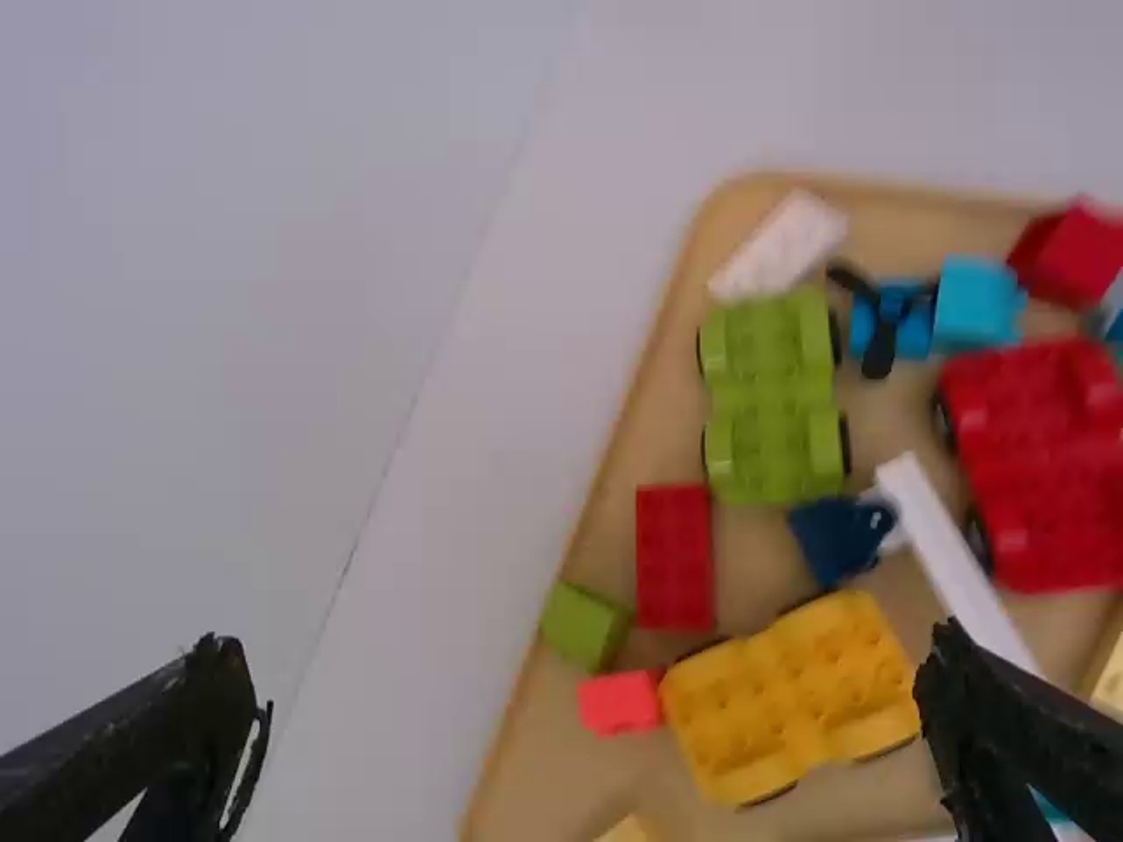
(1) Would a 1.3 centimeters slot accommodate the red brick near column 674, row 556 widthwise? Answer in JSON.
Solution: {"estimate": false}
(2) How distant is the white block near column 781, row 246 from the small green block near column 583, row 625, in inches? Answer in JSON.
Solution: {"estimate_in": 6.4}
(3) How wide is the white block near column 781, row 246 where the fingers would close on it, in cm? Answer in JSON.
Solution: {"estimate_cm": 2.6}
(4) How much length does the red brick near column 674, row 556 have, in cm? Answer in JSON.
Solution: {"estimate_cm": 5.5}
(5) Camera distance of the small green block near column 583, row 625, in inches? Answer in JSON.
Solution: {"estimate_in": 10.3}
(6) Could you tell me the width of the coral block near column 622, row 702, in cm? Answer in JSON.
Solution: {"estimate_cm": 2.1}
